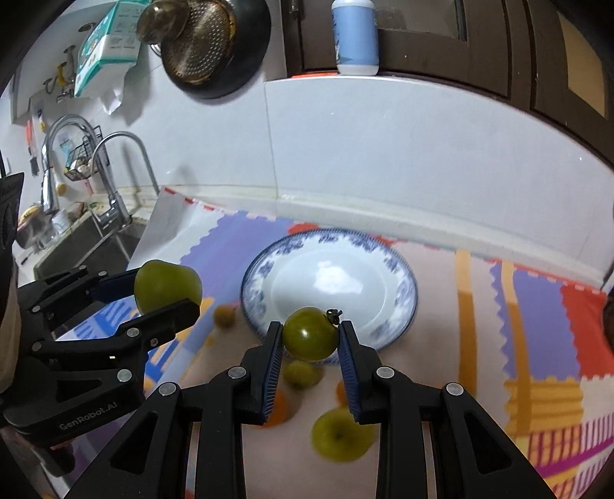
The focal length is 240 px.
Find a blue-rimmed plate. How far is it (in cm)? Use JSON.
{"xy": [325, 269], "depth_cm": 32.1}
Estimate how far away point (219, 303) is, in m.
0.289
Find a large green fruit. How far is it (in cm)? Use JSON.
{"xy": [160, 283], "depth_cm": 11.7}
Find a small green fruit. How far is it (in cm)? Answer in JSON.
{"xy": [337, 437], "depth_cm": 13.5}
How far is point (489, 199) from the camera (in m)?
0.260
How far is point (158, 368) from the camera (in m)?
0.216
